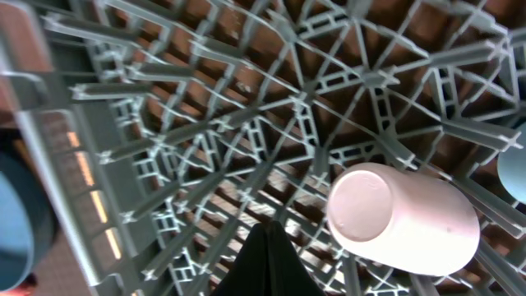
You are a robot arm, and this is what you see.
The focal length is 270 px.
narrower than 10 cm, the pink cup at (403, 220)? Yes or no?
yes
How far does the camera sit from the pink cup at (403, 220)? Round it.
Maybe 15 cm.
